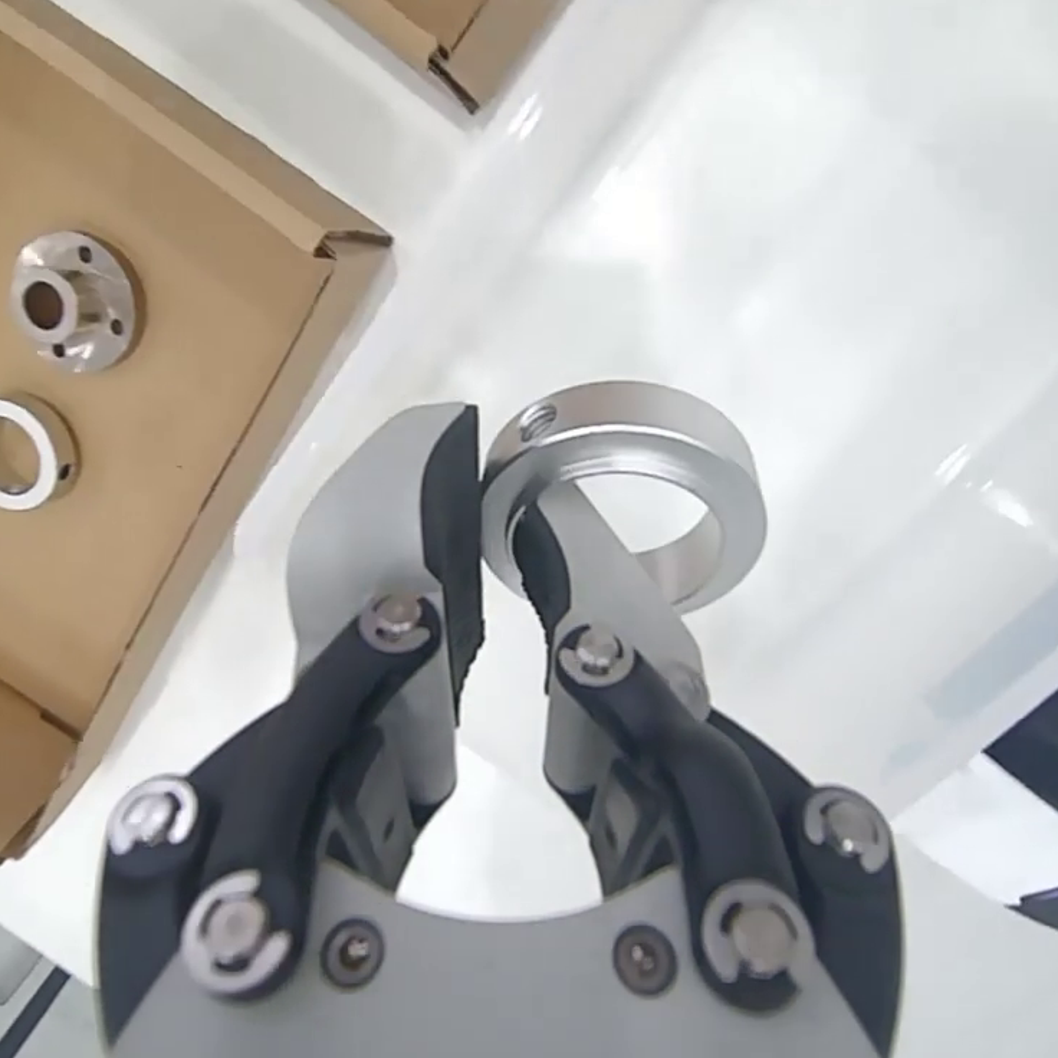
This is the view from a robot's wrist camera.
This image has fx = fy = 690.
Destination is the small metal bolt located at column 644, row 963. Moving the silver washer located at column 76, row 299 there: closer to the camera or farther from the camera?
=> Closer.
Which direction, right or left, would a robot push the silver washer to get it to the small metal bolt?
=> Right.
Is the silver washer narrow enough to go between the gripper's fingers at their full opening of 8 cm? (yes/no)
=> Yes.
Direction in the image for moving the silver washer to the small metal bolt? Answer up or down.
=> Down.
